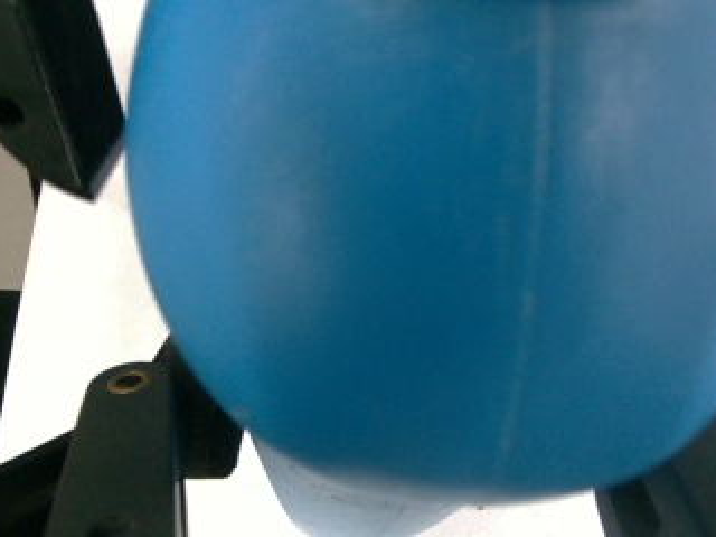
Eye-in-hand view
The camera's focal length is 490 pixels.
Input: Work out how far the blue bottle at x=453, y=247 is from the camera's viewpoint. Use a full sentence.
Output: By my estimate, the blue bottle at x=453, y=247 is 1.9 inches from the camera.
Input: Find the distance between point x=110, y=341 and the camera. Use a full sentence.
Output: Seen from the camera, point x=110, y=341 lies at a depth of 10.6 inches.
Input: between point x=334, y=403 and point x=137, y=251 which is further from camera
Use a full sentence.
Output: In this photo, of point x=334, y=403 and point x=137, y=251, the more distant one is point x=137, y=251.
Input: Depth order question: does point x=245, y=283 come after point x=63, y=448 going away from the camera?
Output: No.
